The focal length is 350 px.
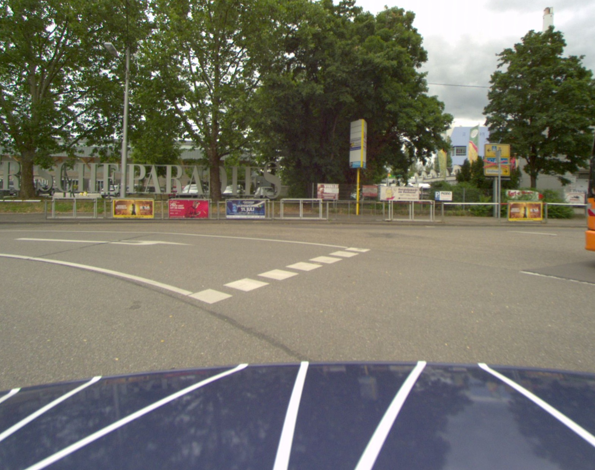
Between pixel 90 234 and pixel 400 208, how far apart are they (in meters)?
14.8

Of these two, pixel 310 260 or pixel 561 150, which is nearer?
pixel 310 260

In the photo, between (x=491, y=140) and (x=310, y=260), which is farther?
(x=491, y=140)

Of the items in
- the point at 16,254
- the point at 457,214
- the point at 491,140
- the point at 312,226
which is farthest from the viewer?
the point at 491,140

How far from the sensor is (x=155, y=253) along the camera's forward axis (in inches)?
323

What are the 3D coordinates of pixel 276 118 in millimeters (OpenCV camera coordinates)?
(-972, -5728, 16416)

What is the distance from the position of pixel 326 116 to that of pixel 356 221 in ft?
20.3

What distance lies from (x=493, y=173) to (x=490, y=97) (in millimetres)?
6028

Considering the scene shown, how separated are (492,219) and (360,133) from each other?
849cm

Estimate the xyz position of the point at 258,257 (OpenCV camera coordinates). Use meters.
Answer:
(-0.84, 0.48, 7.99)

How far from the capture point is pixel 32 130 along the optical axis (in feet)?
73.0

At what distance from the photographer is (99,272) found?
658 cm

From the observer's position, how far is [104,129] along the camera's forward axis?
25.2 meters

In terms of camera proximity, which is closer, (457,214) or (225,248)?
(225,248)

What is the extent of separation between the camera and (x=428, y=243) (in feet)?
33.1

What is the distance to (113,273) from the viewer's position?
649 cm

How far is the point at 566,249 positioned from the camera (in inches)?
364

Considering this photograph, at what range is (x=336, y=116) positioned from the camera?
844 inches

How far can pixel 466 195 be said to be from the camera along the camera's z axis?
19.6m

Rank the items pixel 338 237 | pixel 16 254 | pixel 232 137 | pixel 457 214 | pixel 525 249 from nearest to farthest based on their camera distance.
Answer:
pixel 16 254 → pixel 525 249 → pixel 338 237 → pixel 232 137 → pixel 457 214

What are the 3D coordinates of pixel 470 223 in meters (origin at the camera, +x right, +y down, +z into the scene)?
(8.30, -0.61, 16.39)

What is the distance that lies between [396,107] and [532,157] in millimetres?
10670

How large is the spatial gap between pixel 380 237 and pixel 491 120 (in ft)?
48.4
